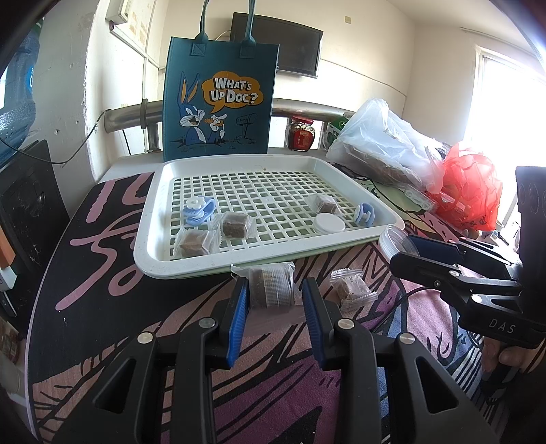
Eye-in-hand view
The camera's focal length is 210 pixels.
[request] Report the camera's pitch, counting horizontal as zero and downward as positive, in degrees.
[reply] approximately 35 deg
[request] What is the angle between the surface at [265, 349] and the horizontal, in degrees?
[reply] approximately 0 deg
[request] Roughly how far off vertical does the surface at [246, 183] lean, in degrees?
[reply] approximately 88 deg
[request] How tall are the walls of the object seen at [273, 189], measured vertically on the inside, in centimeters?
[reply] approximately 2.8 centimeters
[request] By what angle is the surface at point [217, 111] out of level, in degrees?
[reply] approximately 84 deg
